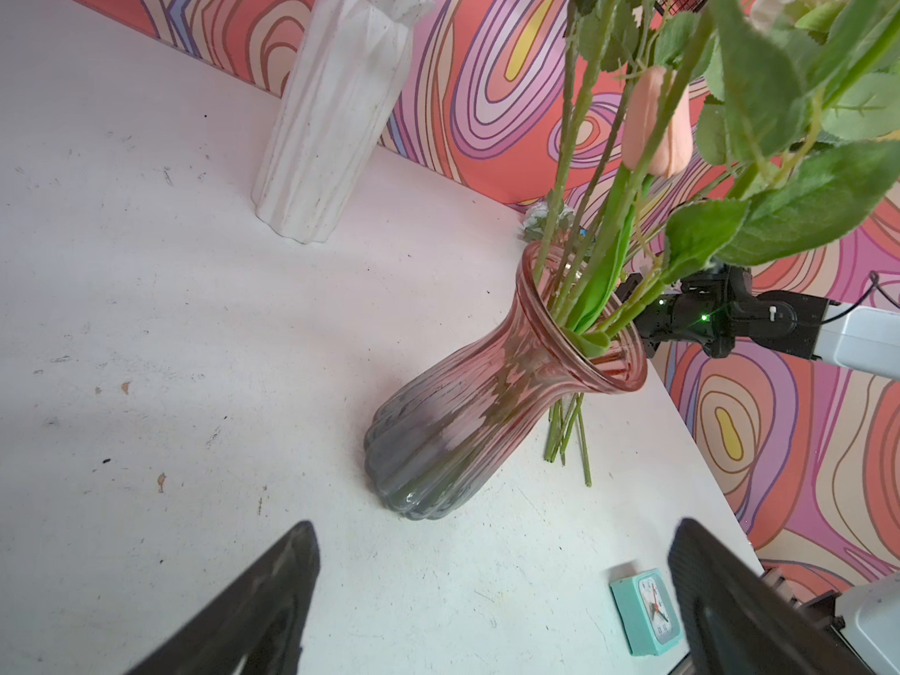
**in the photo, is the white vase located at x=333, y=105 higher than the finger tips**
yes

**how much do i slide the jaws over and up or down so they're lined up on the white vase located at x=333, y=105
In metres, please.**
0.126 left and 0.096 up

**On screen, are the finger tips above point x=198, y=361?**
no

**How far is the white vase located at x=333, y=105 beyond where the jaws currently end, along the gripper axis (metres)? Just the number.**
0.291

